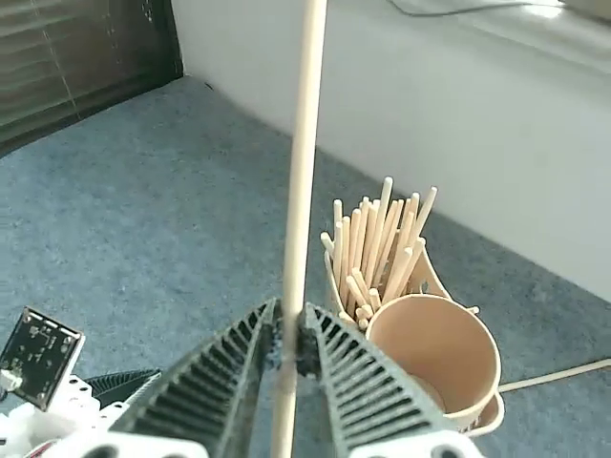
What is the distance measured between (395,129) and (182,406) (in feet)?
1.63

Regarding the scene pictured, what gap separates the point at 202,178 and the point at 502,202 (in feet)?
1.27

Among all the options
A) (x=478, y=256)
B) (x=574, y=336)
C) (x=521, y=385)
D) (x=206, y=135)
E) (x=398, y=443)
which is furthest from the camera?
(x=206, y=135)

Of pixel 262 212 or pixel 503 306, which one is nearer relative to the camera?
pixel 503 306

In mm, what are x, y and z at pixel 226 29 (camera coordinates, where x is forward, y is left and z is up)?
(631, 131, 293)

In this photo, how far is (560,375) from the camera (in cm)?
42.0

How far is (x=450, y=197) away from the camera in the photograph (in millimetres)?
546

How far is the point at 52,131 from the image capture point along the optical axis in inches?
25.96

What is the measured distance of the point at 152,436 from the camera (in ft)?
0.25

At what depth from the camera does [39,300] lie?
17.80 inches

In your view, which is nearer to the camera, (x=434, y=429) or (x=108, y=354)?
(x=434, y=429)

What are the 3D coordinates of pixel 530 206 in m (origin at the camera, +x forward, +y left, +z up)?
(0.480, -0.237, 0.026)

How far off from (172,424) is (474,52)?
430 mm

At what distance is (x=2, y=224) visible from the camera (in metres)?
0.52

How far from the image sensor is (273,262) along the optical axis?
19.69 inches

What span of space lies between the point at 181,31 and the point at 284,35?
24.1 centimetres

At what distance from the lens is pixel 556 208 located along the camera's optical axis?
462 mm

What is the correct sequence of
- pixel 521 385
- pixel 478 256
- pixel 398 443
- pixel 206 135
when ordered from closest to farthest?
pixel 398 443 → pixel 521 385 → pixel 478 256 → pixel 206 135

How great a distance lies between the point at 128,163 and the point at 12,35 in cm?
21.8

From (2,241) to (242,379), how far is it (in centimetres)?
53.9

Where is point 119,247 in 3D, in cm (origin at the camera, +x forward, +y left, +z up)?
(50.5, 23.0, -2.1)

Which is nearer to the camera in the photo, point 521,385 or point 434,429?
point 434,429

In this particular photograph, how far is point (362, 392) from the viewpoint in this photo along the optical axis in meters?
0.09
